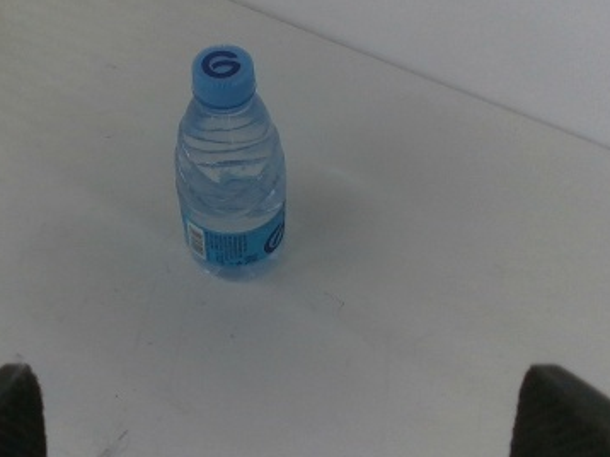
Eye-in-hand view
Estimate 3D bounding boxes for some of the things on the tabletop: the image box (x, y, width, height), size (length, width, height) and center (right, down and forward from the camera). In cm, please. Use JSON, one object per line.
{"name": "blue plastic water bottle", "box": [176, 46, 110, 232], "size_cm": [5.8, 3.6, 16.6], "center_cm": [-4.1, -2.2, 42.7]}

